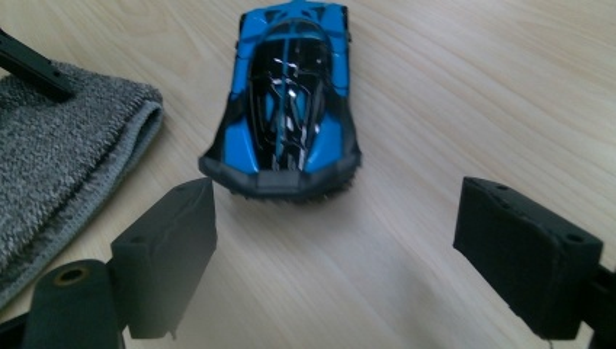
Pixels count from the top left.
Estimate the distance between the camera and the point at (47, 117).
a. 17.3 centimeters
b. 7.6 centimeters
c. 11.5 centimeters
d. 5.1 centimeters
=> a
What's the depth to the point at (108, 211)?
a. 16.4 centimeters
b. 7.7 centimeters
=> a
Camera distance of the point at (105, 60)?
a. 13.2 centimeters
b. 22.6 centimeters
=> b
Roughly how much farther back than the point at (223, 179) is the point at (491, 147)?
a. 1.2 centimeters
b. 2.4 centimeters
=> b
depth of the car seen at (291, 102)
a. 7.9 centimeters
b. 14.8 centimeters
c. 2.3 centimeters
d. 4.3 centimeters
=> b
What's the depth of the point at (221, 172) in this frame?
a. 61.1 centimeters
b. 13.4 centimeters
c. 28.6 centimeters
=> b
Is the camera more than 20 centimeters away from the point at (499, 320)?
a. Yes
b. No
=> b
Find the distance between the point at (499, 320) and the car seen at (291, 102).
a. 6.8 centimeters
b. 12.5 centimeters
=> b
